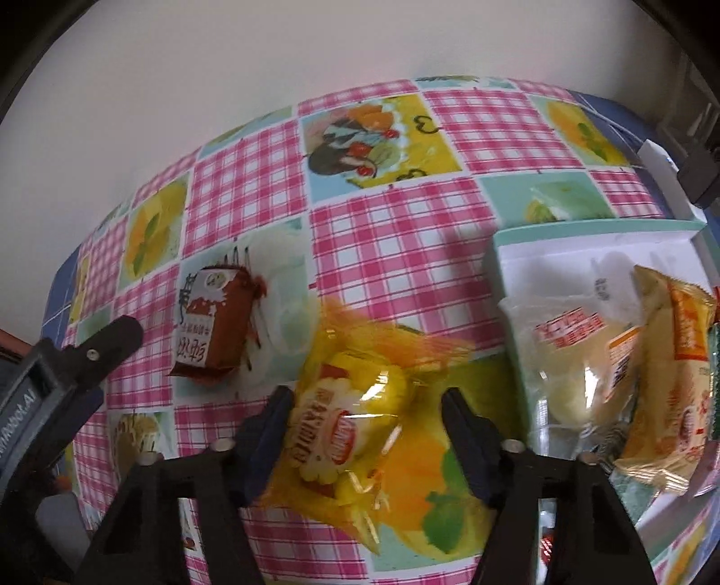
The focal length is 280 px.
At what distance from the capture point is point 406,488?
4.80 inches

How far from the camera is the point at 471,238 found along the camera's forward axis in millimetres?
160

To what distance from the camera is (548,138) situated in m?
0.178

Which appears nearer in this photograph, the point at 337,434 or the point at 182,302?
the point at 337,434

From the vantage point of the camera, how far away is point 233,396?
6.11 inches

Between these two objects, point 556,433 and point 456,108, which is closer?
point 556,433

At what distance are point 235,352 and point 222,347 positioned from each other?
1.1 cm

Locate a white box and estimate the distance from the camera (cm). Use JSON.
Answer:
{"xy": [585, 243], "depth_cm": 13.4}

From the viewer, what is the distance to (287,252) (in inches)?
7.08

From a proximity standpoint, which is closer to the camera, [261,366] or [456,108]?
[261,366]

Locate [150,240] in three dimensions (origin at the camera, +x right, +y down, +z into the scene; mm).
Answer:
(-227, -81, 221)

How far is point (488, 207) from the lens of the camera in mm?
165

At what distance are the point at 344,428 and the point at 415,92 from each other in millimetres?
291

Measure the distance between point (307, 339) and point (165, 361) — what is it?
0.123 m

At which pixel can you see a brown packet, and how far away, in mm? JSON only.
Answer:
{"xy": [212, 329], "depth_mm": 145}

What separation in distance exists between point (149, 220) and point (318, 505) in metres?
0.324

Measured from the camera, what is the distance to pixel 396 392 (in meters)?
0.098

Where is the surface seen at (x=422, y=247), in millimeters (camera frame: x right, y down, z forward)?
(35, -42, 163)

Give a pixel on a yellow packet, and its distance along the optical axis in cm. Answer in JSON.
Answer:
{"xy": [356, 423], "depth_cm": 9.2}

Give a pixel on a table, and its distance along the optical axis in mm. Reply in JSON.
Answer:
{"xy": [396, 252], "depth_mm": 164}

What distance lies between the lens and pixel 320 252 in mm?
174
